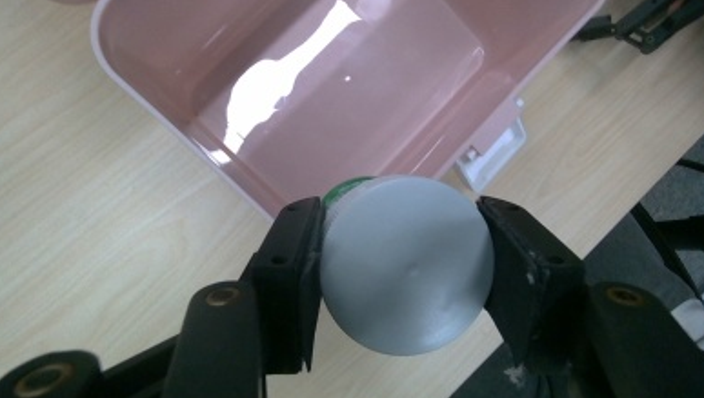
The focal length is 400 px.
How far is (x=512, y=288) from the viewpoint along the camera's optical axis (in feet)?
0.262

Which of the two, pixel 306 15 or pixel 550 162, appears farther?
pixel 550 162

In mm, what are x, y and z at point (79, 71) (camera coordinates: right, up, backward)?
(-190, 89, -278)

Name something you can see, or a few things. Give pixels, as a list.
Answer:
- grey-capped bottle (406, 262)

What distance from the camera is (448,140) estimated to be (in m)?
0.232

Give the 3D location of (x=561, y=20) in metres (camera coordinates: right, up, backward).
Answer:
(0.121, 0.103, -0.224)

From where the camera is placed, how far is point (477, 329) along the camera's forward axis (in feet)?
1.078

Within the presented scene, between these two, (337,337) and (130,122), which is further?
(337,337)

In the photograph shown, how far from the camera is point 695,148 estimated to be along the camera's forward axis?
45.47 inches

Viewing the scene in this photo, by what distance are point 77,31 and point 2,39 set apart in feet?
0.148

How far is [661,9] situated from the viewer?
289 millimetres

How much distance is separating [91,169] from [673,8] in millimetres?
438

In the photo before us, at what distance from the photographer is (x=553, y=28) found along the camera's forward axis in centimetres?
23.1

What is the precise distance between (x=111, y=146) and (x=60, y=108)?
0.041 metres

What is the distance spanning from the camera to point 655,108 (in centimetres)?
35.3

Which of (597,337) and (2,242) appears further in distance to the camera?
(2,242)

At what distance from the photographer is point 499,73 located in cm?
27.7

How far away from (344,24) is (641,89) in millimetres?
275
